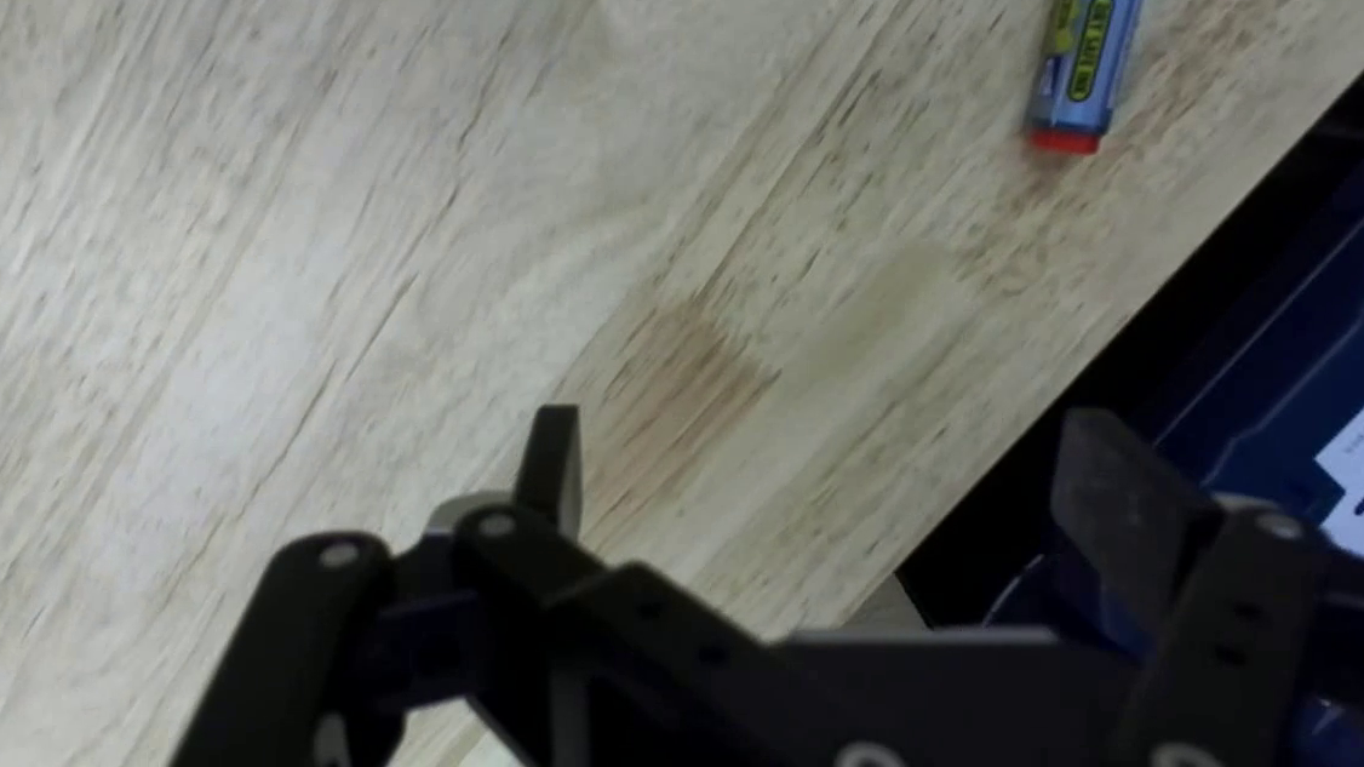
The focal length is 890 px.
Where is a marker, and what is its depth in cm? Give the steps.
Pixel: (1095, 16)
Opposite edges: (1052, 8), (1134, 29)
Size in the image = sqrt((1134 - 1052)^2 + (29 - 8)^2) = 85 px
Actual size: about 2.0 cm
Depth = focal length * actual size / size in the image = 890 * 2.0 / 85 = 20.9 cm
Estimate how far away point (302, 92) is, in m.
0.24
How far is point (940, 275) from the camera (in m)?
0.25
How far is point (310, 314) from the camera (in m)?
0.26
